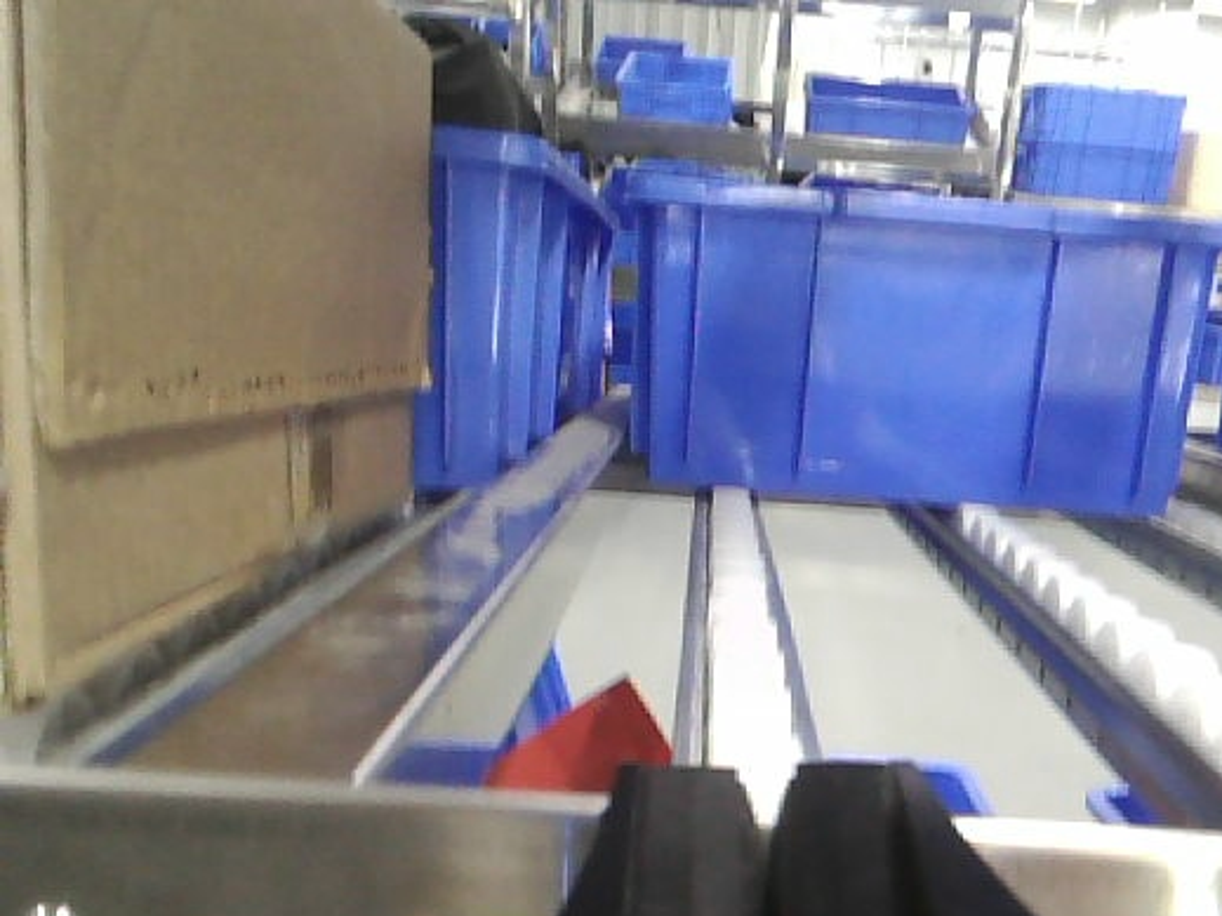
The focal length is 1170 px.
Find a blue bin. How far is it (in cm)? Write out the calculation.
Pixel: (521, 224)
Edge pixels: (503, 468), (526, 137)
Size in pixels = √((526 - 503)² + (468 - 137)²) = 332 px
Physical size ≈ 16.5 cm
Depth = focal length · physical size / size in pixels = 1170 · 16.5 / 332 = 58.1 cm
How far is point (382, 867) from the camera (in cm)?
18.9
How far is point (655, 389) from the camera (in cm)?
69.2
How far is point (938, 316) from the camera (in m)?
0.683
